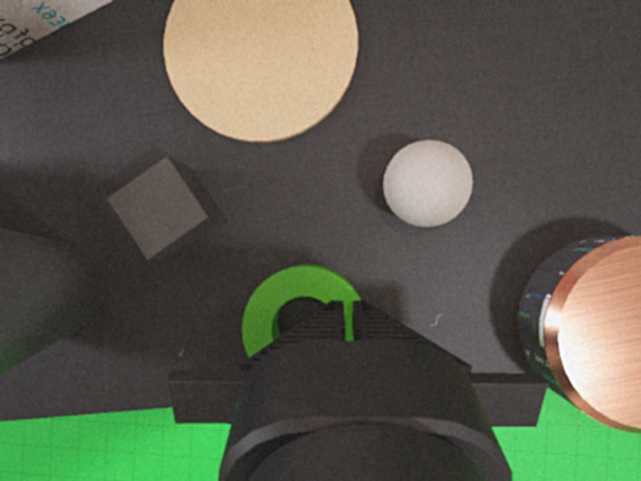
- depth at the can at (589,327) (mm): 172
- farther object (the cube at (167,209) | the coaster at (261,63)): coaster
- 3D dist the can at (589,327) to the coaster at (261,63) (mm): 197
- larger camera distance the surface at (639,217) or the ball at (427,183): surface at (639,217)
